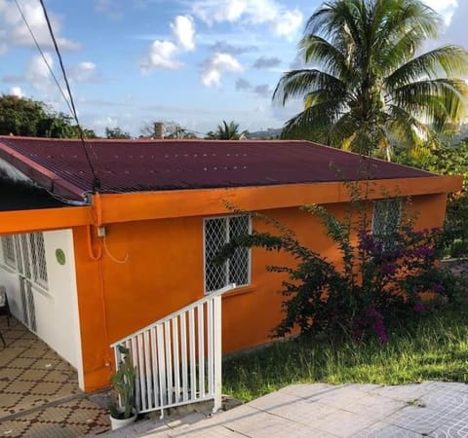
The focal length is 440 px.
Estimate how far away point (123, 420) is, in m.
4.793
